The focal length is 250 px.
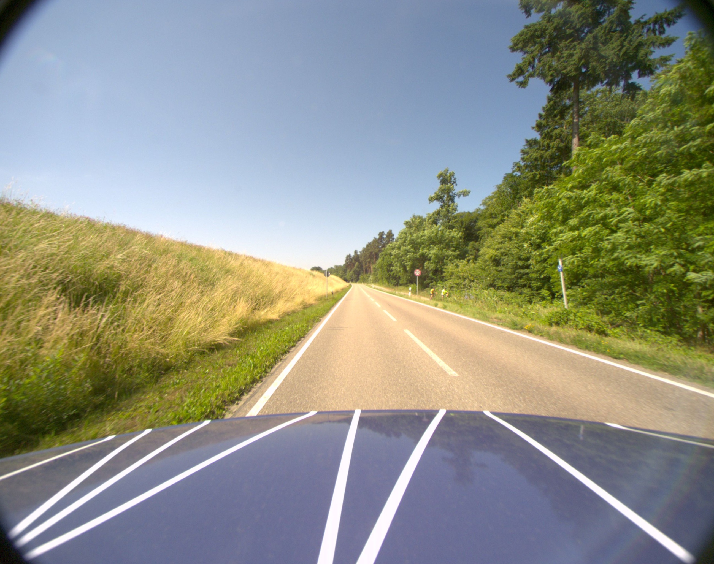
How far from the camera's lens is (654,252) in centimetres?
669

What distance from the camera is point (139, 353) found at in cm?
471

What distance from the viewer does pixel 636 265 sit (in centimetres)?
647

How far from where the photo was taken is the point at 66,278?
18.9 ft

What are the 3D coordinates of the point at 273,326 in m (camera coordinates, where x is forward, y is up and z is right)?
(9.58, -1.60, -3.23)

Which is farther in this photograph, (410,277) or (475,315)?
(410,277)

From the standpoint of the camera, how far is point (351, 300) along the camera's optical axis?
23334mm

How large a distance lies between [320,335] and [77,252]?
7.10 m

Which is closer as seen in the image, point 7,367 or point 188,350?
point 7,367

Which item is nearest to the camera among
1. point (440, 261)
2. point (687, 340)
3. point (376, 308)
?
point (687, 340)

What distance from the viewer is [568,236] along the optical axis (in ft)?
27.8

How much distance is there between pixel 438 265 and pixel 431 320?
2777 centimetres

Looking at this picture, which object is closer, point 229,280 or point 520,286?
point 229,280

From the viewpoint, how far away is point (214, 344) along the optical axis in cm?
620

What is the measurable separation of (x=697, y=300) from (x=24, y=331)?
48.1 feet

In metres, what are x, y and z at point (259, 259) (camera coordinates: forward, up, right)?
(26.99, 2.71, -10.69)

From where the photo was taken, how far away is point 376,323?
1021cm

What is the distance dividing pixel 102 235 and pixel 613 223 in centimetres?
1722

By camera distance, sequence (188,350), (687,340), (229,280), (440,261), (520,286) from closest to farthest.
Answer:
(188,350), (687,340), (229,280), (520,286), (440,261)

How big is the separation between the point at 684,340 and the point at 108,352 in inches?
547

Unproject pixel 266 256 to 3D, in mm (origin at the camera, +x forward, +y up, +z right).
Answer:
(27340, 3115, -10060)

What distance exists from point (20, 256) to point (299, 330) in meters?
6.52

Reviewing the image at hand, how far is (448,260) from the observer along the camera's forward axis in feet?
115
